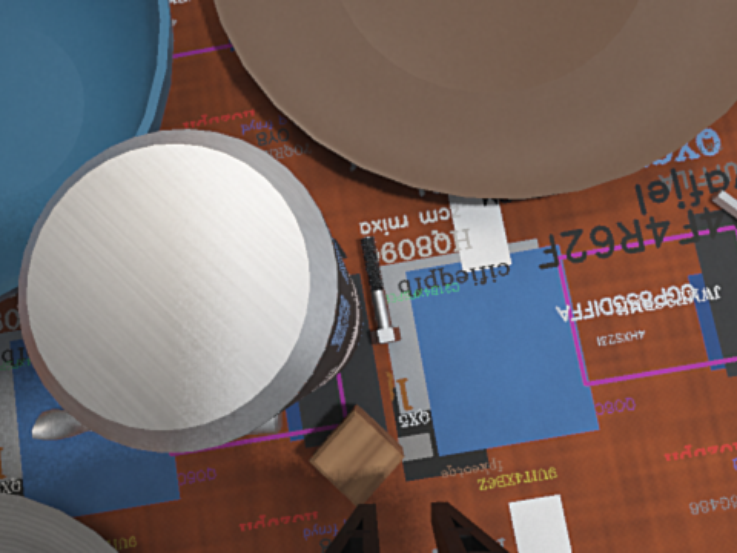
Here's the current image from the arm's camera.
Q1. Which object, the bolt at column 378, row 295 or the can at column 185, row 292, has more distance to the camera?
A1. the bolt

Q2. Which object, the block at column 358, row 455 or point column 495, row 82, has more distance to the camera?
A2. point column 495, row 82

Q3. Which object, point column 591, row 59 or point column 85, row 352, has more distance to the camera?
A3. point column 591, row 59

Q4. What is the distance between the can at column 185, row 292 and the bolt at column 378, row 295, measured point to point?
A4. around 13.0 cm

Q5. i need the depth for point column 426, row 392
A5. around 21.8 cm

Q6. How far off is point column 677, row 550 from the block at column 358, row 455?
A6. around 12.1 cm

